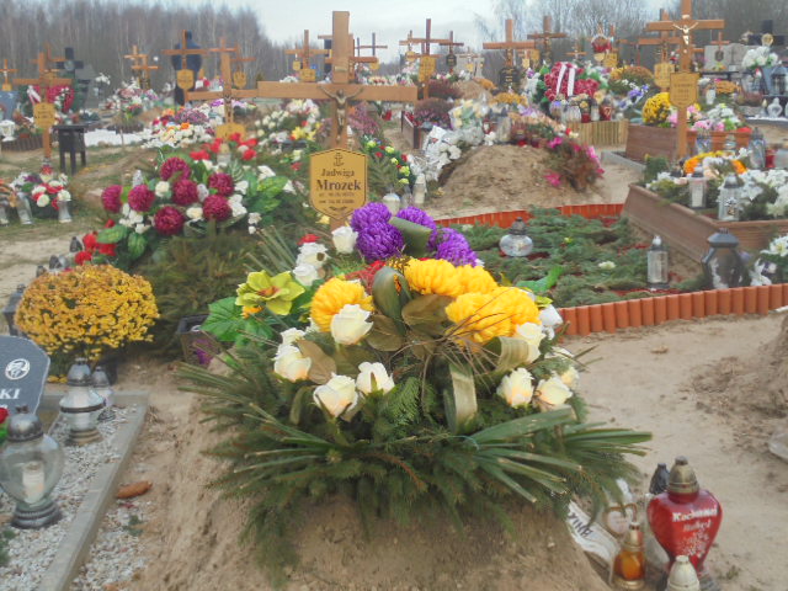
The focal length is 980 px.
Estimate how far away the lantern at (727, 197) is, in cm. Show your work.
Opposite edges: (730, 174), (730, 221)
Actual size ≈ 29.7 cm
Size in pixels = 221 − 174 = 47 px
Depth = focal length × actual size ÷ size in pixels = 980 × 29.7 ÷ 47 = 619.3 cm
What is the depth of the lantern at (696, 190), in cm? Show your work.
Opposite edges: (697, 167), (697, 209)
Actual size ≈ 29.0 cm
Size in pixels = 209 − 167 = 42 px
Depth = focal length × actual size ÷ size in pixels = 980 × 29.0 ÷ 42 = 676.7 cm
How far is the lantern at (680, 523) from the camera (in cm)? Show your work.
Opposite edges: (662, 464), (662, 590)
Actual size ≈ 27.4 cm
Size in pixels = 590 − 464 = 126 px
Depth = focal length × actual size ÷ size in pixels = 980 × 27.4 ÷ 126 = 213.1 cm
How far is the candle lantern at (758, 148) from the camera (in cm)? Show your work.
Opposite edges: (758, 128), (754, 168)
Actual size ≈ 33.8 cm
Size in pixels = √((758 − 754)² + (168 − 128)²) = 40 px
Depth = focal length × actual size ÷ size in pixels = 980 × 33.8 ÷ 40 = 828.1 cm
